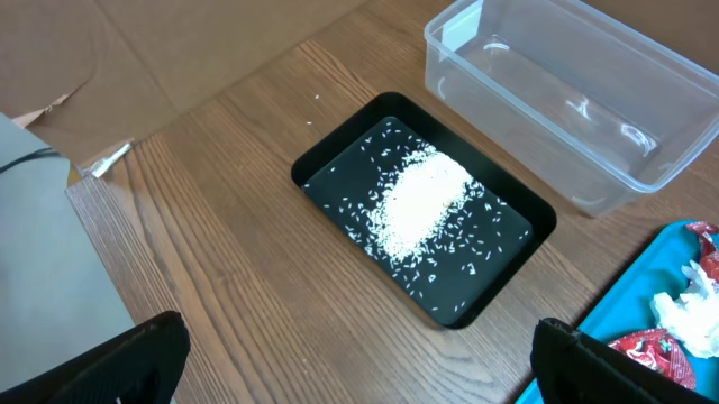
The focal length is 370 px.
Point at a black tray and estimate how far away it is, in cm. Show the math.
Pixel: (333, 167)
Opposite edges: (340, 126), (509, 278)
Size in the image = √((509 − 340)² + (278 − 126)²) = 227 px
Physical size ≈ 27.3 cm
Distance from the camera = focal length × physical size / size in the image = 370 × 27.3 / 227 = 44.5 cm
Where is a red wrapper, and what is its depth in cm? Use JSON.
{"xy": [647, 346], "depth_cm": 35.5}
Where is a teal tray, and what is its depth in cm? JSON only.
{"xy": [620, 315], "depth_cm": 38.5}
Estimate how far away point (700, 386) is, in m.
0.353
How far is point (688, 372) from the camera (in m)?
0.348
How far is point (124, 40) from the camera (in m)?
0.412
